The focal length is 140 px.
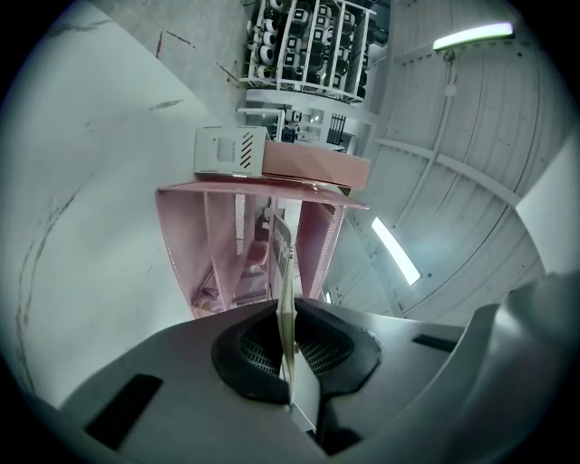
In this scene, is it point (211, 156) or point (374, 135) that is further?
point (374, 135)

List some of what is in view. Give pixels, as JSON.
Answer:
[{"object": "notebook", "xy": [286, 271]}, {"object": "organizer", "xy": [218, 245]}]

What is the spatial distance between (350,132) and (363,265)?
22.396 ft

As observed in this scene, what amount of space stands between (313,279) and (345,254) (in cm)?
375.6

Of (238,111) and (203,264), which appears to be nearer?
(203,264)

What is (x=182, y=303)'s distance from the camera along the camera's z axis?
0.20 metres

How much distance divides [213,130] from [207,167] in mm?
64

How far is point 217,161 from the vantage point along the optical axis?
20.4 centimetres

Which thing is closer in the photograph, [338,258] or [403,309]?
[403,309]

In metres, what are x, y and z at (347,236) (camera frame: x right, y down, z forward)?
(1.563, 0.174, 3.618)

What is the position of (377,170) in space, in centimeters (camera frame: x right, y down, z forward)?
(188.2, -130.6, 255.7)

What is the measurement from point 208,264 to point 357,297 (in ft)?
11.04

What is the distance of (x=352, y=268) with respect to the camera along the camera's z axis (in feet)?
10.38

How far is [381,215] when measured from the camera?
2.41 metres

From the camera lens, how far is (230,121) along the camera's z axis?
5.438 ft

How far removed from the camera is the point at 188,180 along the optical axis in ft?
0.65

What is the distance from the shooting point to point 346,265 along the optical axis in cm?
348.0

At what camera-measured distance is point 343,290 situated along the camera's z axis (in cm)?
346.3
